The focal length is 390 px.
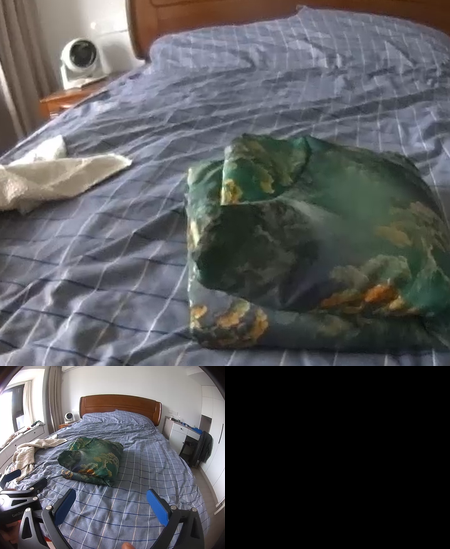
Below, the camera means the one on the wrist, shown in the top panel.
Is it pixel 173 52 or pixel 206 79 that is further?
pixel 173 52

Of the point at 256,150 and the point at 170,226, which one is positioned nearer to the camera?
the point at 256,150

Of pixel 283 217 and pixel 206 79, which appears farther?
pixel 206 79

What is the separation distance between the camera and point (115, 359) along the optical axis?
33.8 cm

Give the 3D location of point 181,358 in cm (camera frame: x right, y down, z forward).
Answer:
(-4.4, 16.2, 33.7)

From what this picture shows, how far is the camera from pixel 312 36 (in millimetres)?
1442

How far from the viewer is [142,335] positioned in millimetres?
369

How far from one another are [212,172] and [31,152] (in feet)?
1.947

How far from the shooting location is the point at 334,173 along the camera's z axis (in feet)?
1.318

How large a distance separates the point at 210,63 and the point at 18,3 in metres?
1.340

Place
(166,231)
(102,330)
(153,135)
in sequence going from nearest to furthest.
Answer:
(102,330) < (166,231) < (153,135)

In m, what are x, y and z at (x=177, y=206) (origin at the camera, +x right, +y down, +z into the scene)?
(-0.068, 0.033, 0.561)

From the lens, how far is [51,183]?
64.2 cm

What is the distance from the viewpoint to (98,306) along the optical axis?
0.407 metres

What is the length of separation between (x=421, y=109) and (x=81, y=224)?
0.861 meters

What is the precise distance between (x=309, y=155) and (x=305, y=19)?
1.295 m

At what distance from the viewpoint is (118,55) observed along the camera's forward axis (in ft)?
6.912

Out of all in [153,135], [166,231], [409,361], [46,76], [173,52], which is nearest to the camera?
[409,361]

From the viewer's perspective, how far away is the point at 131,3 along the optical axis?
1.808 m

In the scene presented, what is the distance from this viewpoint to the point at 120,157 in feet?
2.408

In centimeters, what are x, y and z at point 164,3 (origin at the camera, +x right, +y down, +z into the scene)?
(-31.1, -91.1, 178.7)

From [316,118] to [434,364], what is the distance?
2.236ft

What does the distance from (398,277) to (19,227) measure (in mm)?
572
